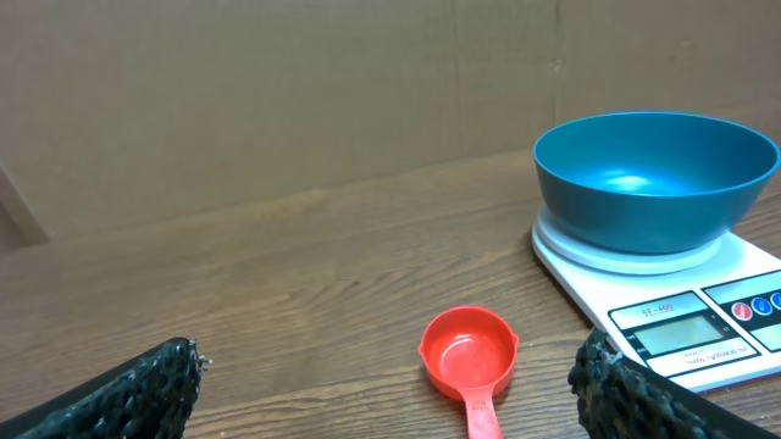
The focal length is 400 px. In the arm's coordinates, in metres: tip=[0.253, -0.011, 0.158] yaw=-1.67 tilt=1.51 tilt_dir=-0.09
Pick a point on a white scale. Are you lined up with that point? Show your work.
White scale: at (685, 306)
Where the gripper would land if lowered vertically: below the image
Error right in the image: about 0.188 m
Error up in the image: about 0.145 m
Image right, in the arm's axes = (cos(yaw), sin(yaw)) = (cos(-1.67), sin(-1.67)) = (-0.099, -0.995)
Image up, in the arm's axes = (-sin(yaw), cos(yaw)) = (0.995, -0.099)
Move = error right * image right + error up * image up = 0.188 * (-0.099, -0.995) + 0.145 * (0.995, -0.099) = (0.126, -0.201) m
Target = tip + move = (0.253, -0.011) + (0.126, -0.201) = (0.379, -0.212) m
Length of the move = sqrt(0.126^2 + (-0.201)^2) = 0.237 m
Lined up (within 0.02 m)? 0.237 >= 0.02, so no
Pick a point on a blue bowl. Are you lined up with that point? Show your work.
Blue bowl: at (654, 177)
Where the gripper would land if lowered vertically: below the image
Error right in the image: about 0.240 m
Error up in the image: about 0.286 m
Image right, in the arm's axes = (cos(yaw), sin(yaw)) = (cos(-1.67), sin(-1.67)) = (-0.099, -0.995)
Image up, in the arm's axes = (-sin(yaw), cos(yaw)) = (0.995, -0.099)
Move = error right * image right + error up * image up = 0.240 * (-0.099, -0.995) + 0.286 * (0.995, -0.099) = (0.261, -0.267) m
Target = tip + move = (0.253, -0.011) + (0.261, -0.267) = (0.514, -0.278) m
Length of the move = sqrt(0.261^2 + (-0.267)^2) = 0.373 m
Lined up (within 0.02 m)? 0.373 >= 0.02, so no
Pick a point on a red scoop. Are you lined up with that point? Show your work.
Red scoop: at (467, 349)
Where the gripper would land if lowered vertically: below the image
Error right in the image: about 0.033 m
Error up in the image: about 0.139 m
Image right, in the arm's axes = (cos(yaw), sin(yaw)) = (cos(-1.67), sin(-1.67)) = (-0.099, -0.995)
Image up, in the arm's axes = (-sin(yaw), cos(yaw)) = (0.995, -0.099)
Move = error right * image right + error up * image up = 0.033 * (-0.099, -0.995) + 0.139 * (0.995, -0.099) = (0.135, -0.047) m
Target = tip + move = (0.253, -0.011) + (0.135, -0.047) = (0.388, -0.058) m
Length of the move = sqrt(0.135^2 + (-0.047)^2) = 0.143 m
Lined up (within 0.02 m)? 0.143 >= 0.02, so no
